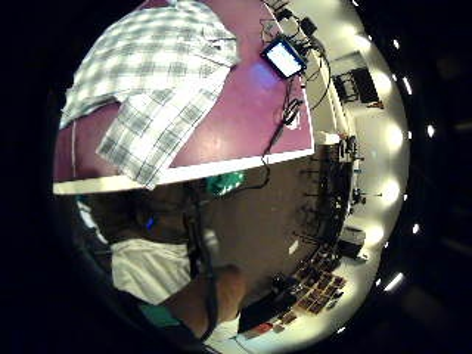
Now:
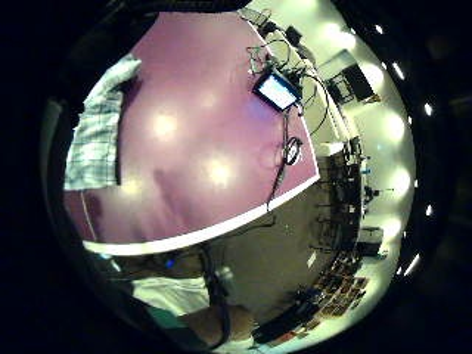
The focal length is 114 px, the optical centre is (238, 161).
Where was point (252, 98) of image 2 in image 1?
[260, 61]
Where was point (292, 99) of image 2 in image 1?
[297, 68]
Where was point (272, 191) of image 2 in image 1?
[268, 146]
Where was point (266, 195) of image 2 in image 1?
[262, 148]
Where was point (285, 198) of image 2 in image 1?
[279, 158]
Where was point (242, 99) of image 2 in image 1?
[250, 61]
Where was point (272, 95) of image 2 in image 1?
[278, 61]
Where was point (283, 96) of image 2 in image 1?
[289, 64]
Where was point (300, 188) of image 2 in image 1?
[294, 154]
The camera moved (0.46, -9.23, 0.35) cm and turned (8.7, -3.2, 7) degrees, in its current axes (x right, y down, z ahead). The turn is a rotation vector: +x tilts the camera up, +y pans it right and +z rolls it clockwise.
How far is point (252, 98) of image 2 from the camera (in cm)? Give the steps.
Match in image 1: (260, 61)
Lens distortion: too large to triangulate
Estimated depth ≈ 35.2 cm
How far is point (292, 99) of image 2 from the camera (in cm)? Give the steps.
Match in image 1: (297, 68)
Lens distortion: too large to triangulate
Estimated depth ≈ 32.5 cm
